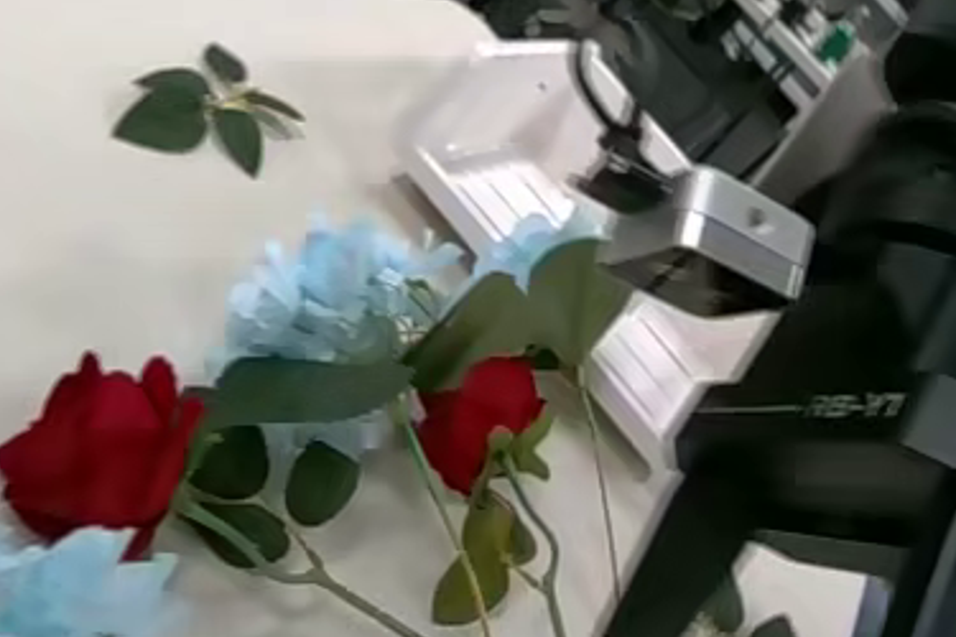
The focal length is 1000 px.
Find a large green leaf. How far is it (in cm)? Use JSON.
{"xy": [319, 482], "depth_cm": 47.6}
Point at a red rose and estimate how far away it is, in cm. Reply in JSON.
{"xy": [90, 449], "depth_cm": 38.5}
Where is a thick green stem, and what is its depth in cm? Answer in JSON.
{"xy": [554, 551], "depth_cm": 61.1}
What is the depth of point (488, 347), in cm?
60.3
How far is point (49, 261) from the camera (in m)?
0.505
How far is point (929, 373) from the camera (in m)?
0.249
